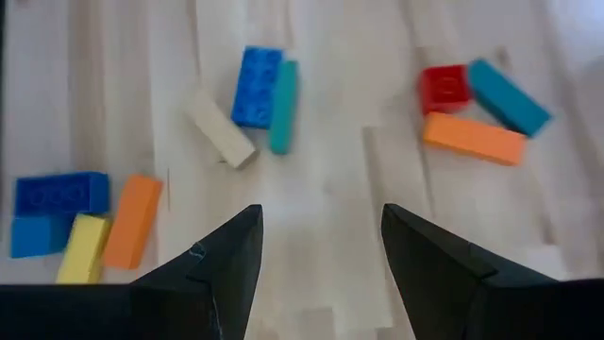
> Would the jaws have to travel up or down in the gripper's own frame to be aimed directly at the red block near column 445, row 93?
up
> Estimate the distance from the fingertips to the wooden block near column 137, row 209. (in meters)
0.186
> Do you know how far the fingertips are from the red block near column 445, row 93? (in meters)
0.174
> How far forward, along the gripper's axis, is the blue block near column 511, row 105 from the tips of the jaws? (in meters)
0.142
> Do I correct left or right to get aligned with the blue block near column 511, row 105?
right
